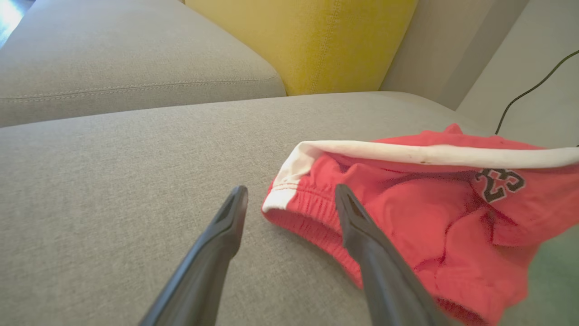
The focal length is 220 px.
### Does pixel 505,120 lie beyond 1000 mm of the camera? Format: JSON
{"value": false}

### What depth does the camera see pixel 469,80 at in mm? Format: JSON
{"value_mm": 622}

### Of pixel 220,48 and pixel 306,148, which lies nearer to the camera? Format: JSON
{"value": "pixel 306,148"}

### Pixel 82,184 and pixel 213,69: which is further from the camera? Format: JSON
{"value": "pixel 213,69"}

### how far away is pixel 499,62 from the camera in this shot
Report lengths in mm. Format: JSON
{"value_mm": 579}

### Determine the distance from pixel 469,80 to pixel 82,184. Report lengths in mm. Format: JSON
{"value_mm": 864}

